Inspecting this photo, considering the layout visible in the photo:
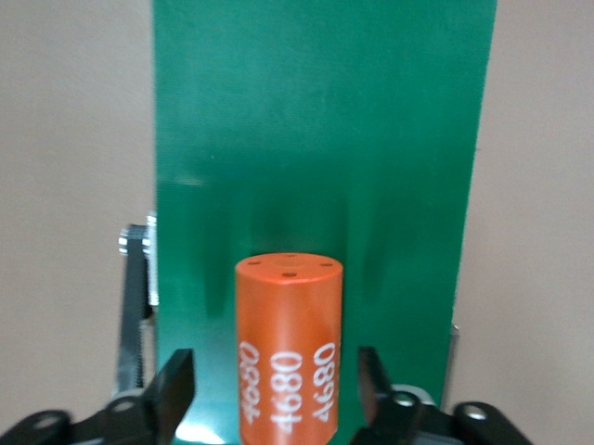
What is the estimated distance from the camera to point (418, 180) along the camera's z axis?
0.167 metres

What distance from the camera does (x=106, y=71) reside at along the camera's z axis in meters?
0.215

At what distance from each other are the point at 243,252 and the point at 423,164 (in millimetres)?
93

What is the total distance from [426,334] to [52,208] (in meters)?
0.236

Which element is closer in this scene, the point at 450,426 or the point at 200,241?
the point at 450,426

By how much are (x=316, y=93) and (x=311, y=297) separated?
0.089m

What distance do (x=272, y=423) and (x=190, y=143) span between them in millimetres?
121

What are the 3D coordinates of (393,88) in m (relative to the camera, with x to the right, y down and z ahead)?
(0.041, -0.061, 0.159)

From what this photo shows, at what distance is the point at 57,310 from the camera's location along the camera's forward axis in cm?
23.9

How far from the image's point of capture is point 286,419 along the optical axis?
0.446ft

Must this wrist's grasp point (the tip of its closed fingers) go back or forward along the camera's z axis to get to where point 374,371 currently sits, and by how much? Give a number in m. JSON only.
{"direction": "back", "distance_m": 0.033}

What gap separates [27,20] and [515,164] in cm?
31.7

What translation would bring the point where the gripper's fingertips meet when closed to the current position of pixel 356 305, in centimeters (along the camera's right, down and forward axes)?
(3.9, -2.3, 1.4)

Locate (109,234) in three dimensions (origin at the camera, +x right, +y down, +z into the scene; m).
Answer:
(-0.123, 0.005, 0.233)

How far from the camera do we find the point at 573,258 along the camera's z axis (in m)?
0.259

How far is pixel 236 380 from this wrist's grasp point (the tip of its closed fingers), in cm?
3.4

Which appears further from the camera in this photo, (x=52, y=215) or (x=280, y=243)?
(x=52, y=215)

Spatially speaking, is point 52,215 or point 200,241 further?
point 52,215

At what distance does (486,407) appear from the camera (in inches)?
4.03

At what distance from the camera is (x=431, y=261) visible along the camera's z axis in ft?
0.573

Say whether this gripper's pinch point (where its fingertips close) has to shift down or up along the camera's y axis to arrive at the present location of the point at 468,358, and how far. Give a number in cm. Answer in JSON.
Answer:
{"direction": "down", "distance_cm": 3.7}

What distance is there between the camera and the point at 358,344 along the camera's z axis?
0.183 m

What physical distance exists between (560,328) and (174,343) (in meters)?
0.275

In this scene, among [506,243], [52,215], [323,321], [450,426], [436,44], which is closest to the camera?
[450,426]

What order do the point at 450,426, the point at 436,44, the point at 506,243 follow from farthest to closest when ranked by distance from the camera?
1. the point at 506,243
2. the point at 436,44
3. the point at 450,426

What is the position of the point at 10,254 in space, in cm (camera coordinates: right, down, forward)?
(-18.7, 1.8, 23.0)

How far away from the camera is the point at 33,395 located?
249 mm
